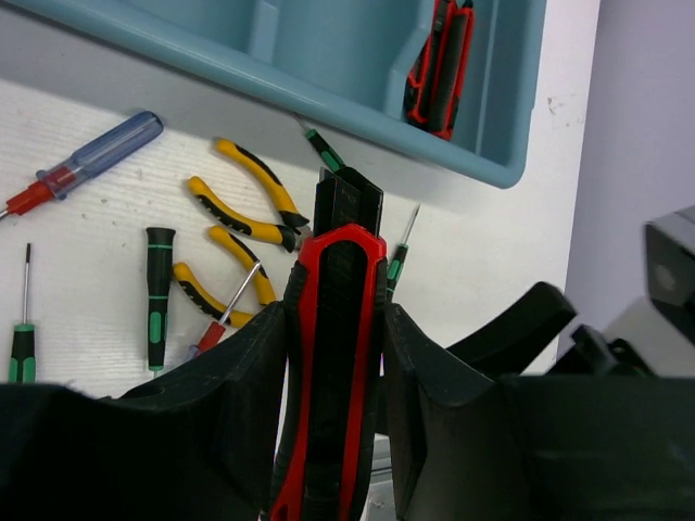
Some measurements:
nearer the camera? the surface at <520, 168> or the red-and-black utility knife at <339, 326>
the red-and-black utility knife at <339, 326>
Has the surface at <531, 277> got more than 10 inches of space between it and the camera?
yes
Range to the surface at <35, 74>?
about 10 inches
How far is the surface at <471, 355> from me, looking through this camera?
about 7 inches
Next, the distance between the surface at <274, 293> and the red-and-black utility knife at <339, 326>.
about 9 inches
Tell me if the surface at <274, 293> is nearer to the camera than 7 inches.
no
